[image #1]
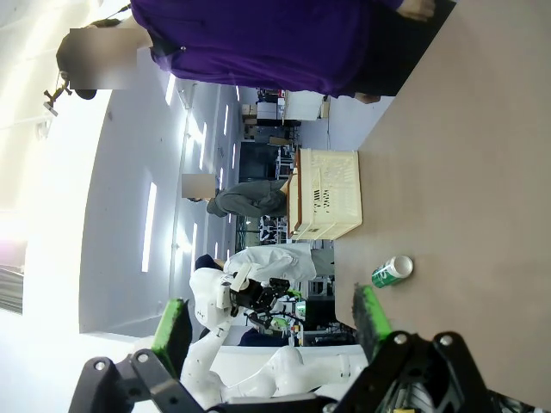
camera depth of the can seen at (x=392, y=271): 62 cm.
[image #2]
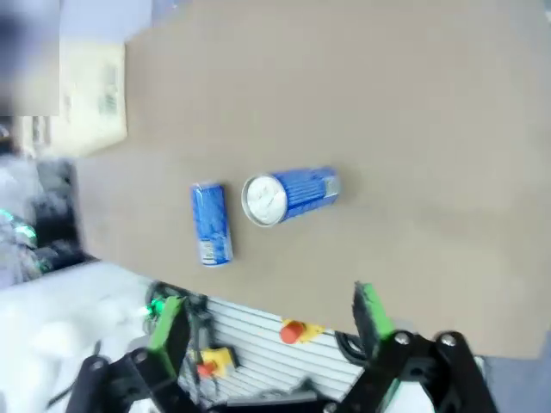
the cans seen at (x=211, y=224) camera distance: 48 cm.
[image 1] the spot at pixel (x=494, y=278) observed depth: 35 cm.
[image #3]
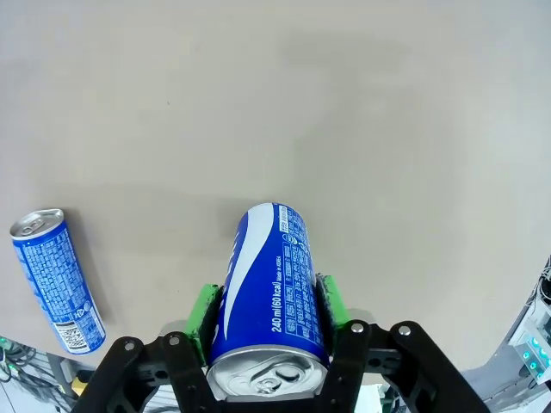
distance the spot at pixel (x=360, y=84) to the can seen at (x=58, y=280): 27 cm.
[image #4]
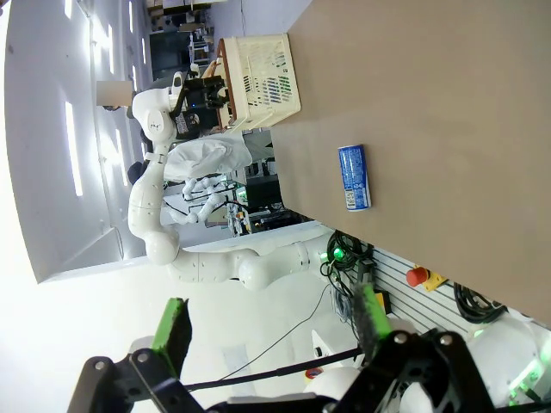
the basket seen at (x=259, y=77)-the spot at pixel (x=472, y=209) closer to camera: The spot at pixel (x=472, y=209).
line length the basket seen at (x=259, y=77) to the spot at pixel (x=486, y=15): 68 cm.
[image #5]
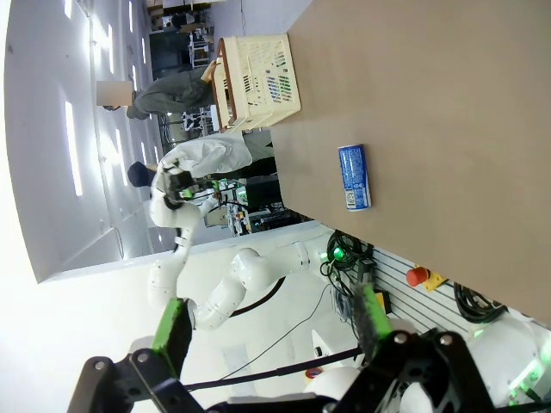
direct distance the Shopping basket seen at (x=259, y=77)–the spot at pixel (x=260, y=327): 148 cm.
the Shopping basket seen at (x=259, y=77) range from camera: 85 cm.
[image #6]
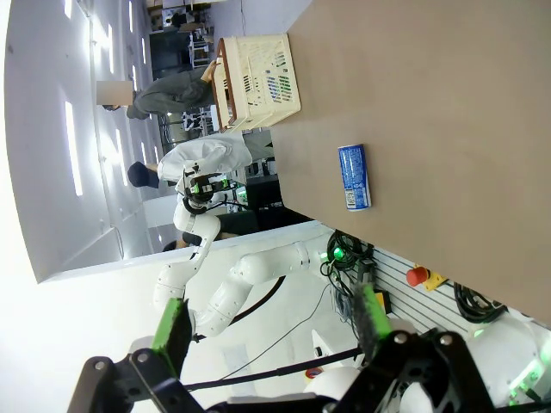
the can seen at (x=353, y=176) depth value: 62 cm.
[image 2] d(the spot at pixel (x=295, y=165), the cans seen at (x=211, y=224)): 16 cm.
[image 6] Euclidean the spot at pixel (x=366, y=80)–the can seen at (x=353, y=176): 19 cm.
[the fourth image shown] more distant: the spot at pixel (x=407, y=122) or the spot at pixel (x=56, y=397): The spot at pixel (x=56, y=397).
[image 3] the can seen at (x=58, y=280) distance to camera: 21 cm.
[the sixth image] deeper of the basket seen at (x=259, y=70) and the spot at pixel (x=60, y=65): The spot at pixel (x=60, y=65).
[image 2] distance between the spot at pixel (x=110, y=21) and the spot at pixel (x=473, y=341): 245 cm.
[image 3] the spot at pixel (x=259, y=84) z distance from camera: 19 cm.
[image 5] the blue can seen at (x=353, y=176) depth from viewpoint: 62 cm.
